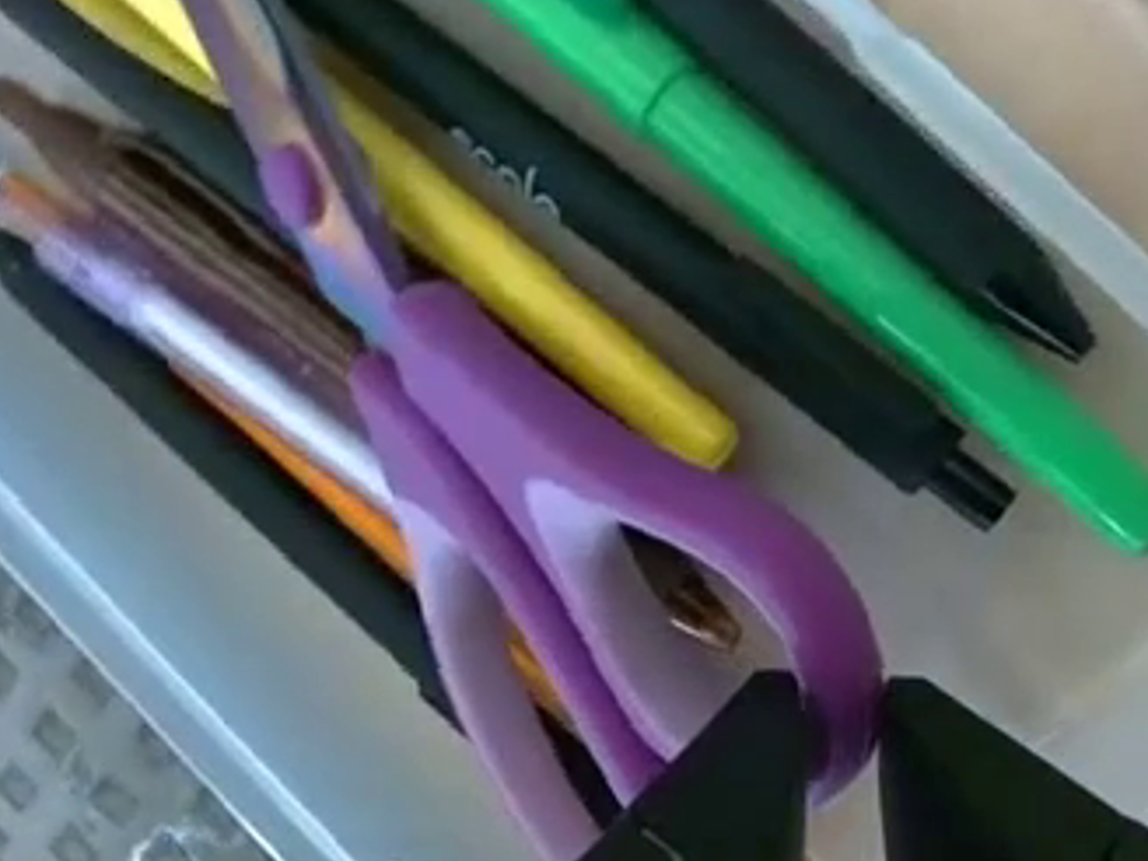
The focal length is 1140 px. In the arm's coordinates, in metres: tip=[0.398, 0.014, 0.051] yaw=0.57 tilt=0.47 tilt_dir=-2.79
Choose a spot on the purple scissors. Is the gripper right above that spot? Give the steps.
Purple scissors: at (572, 568)
Spot straight below the gripper: (973, 589)
Gap right in the image: about -0.033 m
Gap up in the image: about 0.010 m
Image right, in the arm's axes = (cos(yaw), sin(yaw)) = (cos(0.57), sin(0.57)) = (0.842, 0.540)
Image up, in the arm's axes = (-sin(yaw), cos(yaw)) = (-0.540, 0.842)
Move = gap right * image right + gap up * image up = -0.033 * (0.842, 0.540) + 0.010 * (-0.540, 0.842) = (-0.033, -0.009) m
Goal = tip + move = (0.398, 0.014) + (-0.033, -0.009) = (0.365, 0.005) m
Distance to move = sqrt((-0.033)^2 + (-0.009)^2) = 0.034 m
Lined up (within 0.02 m)? 0.034 >= 0.02, so no
